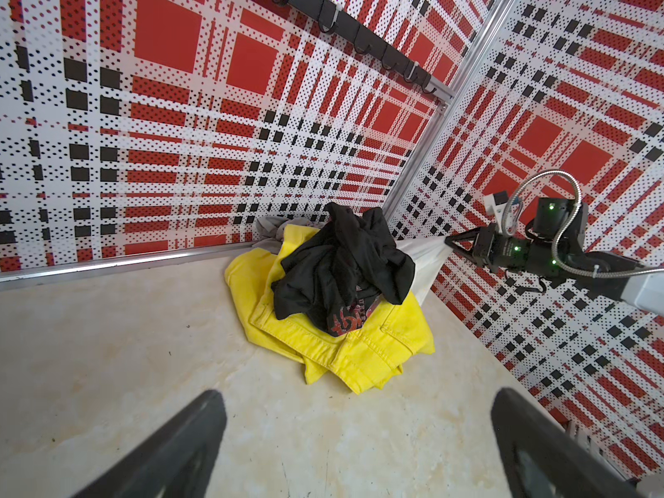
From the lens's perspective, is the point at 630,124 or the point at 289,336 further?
the point at 630,124

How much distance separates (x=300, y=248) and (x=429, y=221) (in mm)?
504

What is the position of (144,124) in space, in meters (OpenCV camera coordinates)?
(-0.269, -0.169, 0.427)

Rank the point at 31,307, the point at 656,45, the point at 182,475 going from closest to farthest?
the point at 182,475 → the point at 31,307 → the point at 656,45

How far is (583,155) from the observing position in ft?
1.921

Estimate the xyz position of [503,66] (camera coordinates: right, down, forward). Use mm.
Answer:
(443, -439, 677)

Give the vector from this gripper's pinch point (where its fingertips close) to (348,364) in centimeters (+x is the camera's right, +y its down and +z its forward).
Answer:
(2.2, 13.2, 37.4)

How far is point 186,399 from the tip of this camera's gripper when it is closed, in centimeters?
38.5

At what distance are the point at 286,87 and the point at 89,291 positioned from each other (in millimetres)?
435

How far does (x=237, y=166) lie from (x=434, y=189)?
1.905ft

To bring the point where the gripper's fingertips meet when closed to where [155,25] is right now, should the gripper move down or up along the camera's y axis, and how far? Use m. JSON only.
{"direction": "up", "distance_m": 0.305}

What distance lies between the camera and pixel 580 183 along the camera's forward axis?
1.950 ft

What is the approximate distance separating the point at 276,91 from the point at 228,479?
0.539 m

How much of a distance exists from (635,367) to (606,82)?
589 millimetres

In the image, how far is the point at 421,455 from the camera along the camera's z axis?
455mm

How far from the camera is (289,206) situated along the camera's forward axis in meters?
0.729

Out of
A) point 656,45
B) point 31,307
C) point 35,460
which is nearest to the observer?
point 35,460

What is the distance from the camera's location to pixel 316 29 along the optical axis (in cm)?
46.2

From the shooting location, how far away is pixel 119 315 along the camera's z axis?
17.37 inches

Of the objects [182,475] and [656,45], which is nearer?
[182,475]

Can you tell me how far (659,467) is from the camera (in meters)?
0.553

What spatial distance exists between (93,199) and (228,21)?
0.321 meters

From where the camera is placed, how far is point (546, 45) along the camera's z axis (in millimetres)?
610

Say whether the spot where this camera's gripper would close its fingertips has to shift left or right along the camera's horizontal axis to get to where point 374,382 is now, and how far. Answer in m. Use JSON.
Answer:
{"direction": "right", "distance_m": 0.065}

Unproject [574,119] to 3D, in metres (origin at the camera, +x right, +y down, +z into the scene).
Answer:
(0.557, -0.279, 0.590)

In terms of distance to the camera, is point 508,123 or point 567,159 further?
point 508,123

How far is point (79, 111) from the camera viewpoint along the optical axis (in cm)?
37.8
